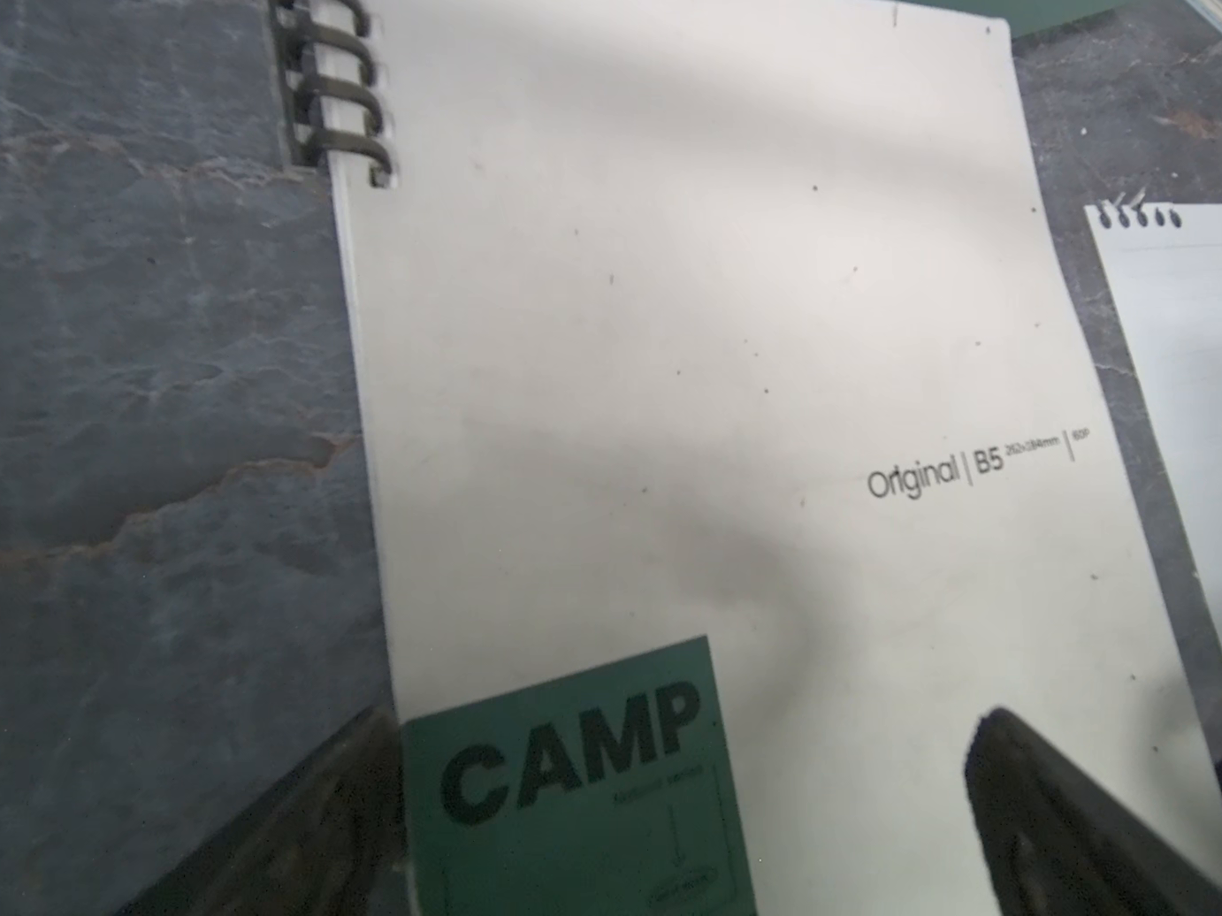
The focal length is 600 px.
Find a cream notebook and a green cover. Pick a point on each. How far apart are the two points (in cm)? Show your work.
Cream notebook: pixel (732, 394), depth ≈ 13.1 cm
Green cover: pixel (567, 781), depth ≈ 10.3 cm
Gap across the image ≈ 6.9 cm
Depth gap = 13.1 − 10.3 = 2.8 cm
Total distance = √(gap across the image² + depth gap²) = √(6.9² + 2.8²) = 7.4 cm
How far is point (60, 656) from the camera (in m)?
0.09
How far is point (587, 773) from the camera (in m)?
0.10
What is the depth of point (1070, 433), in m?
0.17
